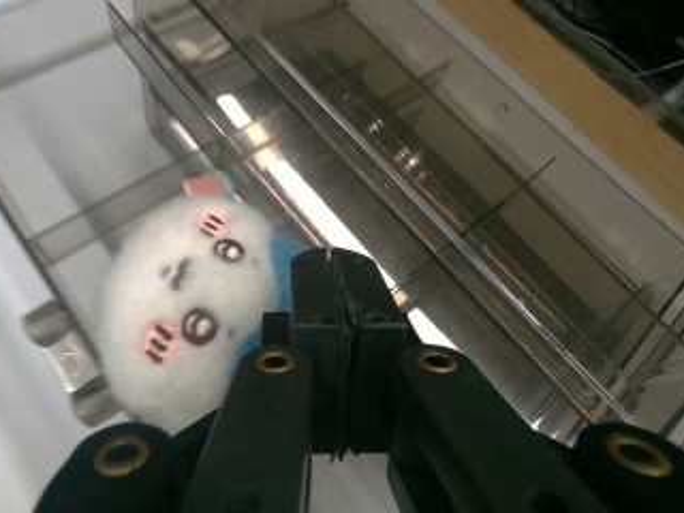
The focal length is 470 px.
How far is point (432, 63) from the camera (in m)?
0.242
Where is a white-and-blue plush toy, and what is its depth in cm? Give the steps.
Location: (201, 270)
Opposite edges: (119, 399), (251, 207)
Apparent span = sqrt((251 - 119)^2 + (399 - 207)^2) = 233 px
Real span ≈ 5.3 cm
Distance = focal length * real span / apparent span = 470 * 5.3 / 233 = 10.7 cm
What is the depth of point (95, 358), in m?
0.120
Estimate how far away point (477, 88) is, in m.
0.235
